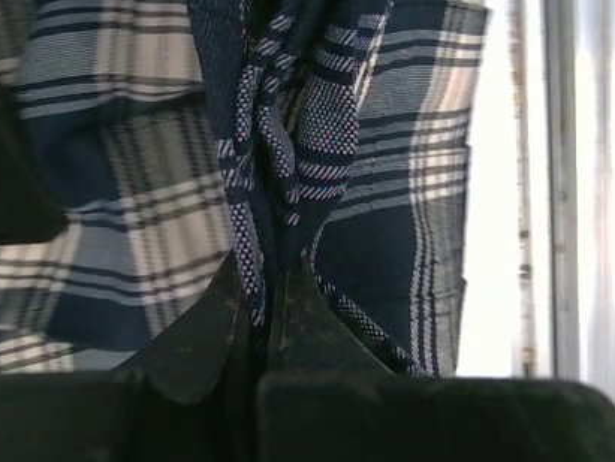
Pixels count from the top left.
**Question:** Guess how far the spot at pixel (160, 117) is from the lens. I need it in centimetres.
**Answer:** about 22.6 cm

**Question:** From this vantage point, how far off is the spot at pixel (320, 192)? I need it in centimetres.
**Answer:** about 13.4 cm

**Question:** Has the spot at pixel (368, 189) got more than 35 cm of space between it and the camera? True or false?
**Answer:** false

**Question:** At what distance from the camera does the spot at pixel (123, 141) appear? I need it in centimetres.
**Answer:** about 22.5 cm

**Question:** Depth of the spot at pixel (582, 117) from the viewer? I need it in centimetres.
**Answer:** about 30.0 cm

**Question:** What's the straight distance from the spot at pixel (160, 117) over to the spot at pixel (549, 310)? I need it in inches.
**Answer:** about 9.2 in

